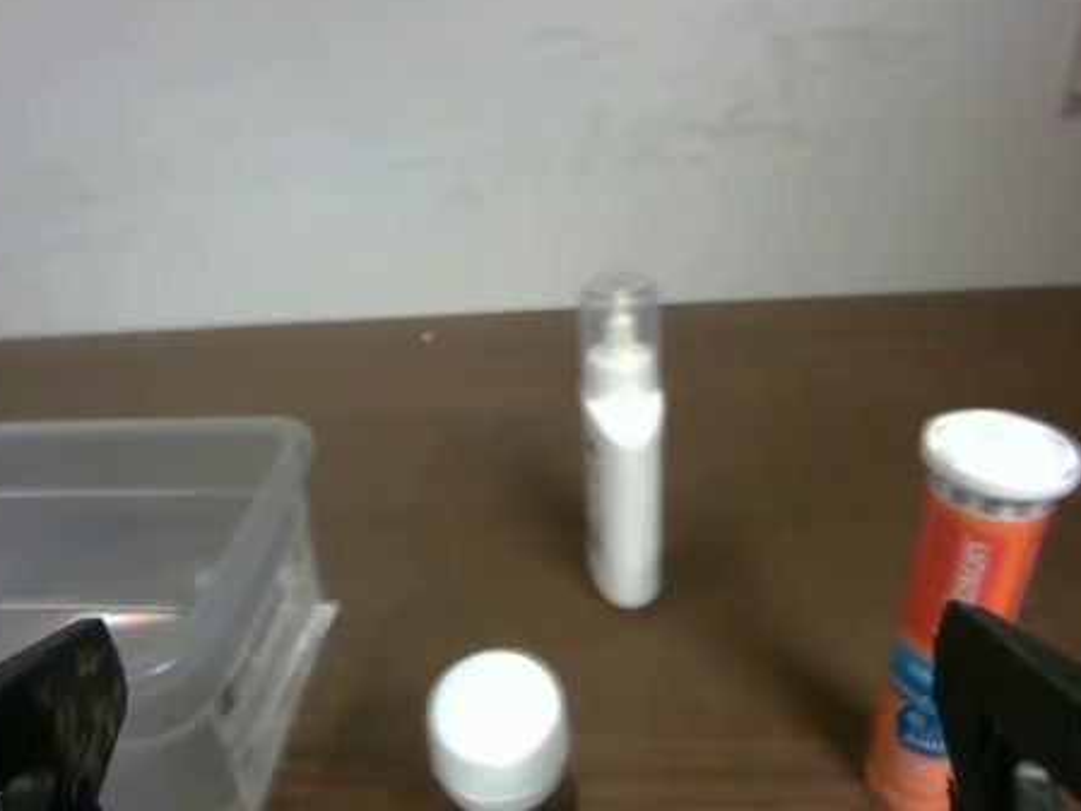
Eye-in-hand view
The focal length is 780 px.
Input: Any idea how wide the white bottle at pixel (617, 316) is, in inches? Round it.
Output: 1 in.
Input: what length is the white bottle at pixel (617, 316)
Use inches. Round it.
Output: 6 in.
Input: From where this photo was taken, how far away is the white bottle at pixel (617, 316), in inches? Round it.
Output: 12 in.
